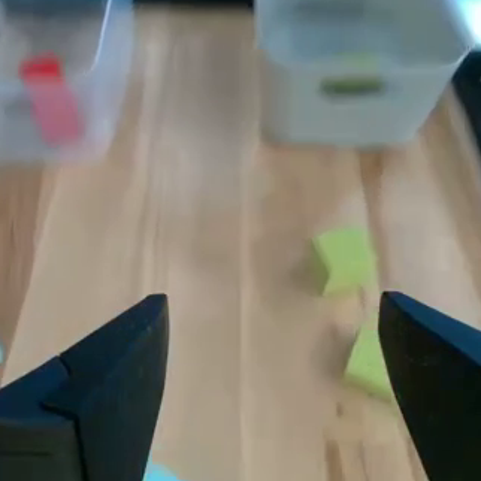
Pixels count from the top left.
the yellow-green block at pixel (365, 375) lateral offset from the fingertips:
Right by 6 cm.
Tool tip up/down in camera frame to the yellow-green block at pixel (365, 375):
Down.
the yellow-green block at pixel (365, 375) along-axis distance ahead of gripper:
12 cm.
